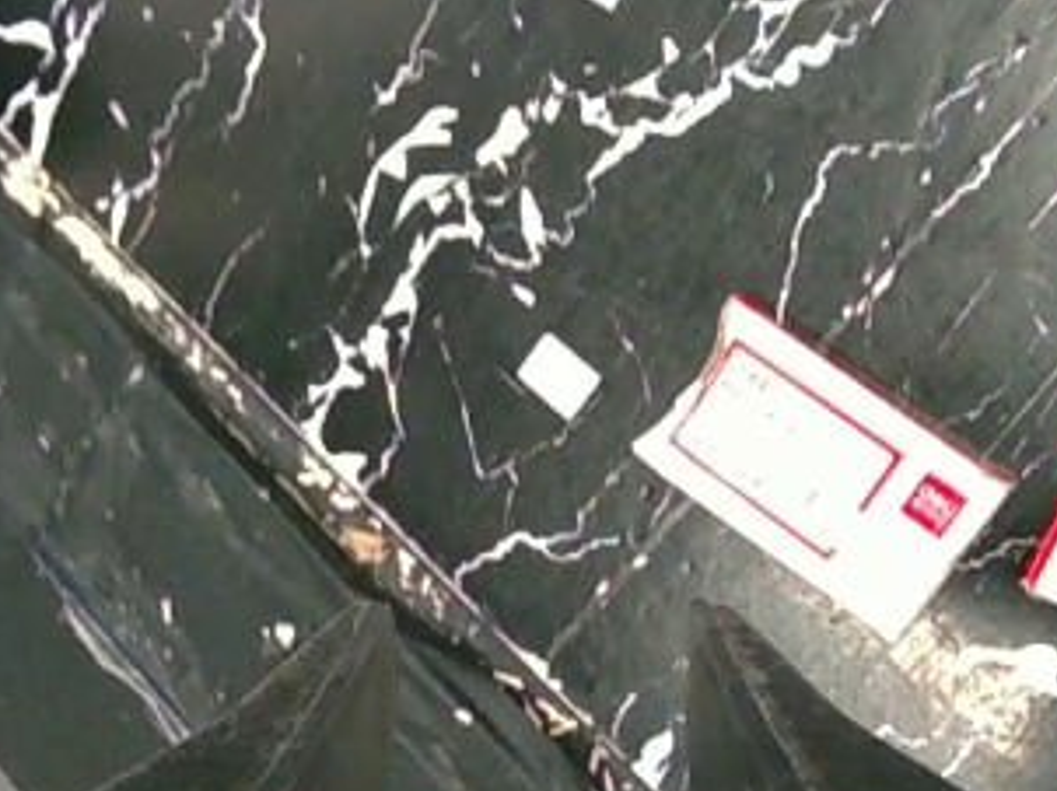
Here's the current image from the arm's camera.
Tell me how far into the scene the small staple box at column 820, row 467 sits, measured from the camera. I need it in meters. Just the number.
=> 0.277
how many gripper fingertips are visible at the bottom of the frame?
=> Two
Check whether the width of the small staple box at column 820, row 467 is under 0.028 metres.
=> no
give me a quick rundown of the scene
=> A dark, white-veined marble-look surface fills most of the view, with a shiny edge running diagonally across the left side. A white box with red trim and a red logo square lies on the right, a small white square sits near the middle, and part of another red and white item is cut off at the right edge. Two dark gripper fingers poke in from the bottom.
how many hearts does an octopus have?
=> Three
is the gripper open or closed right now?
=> The gripper is open, with a wide gap between its two fingers.
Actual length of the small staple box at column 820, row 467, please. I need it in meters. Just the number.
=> 0.063
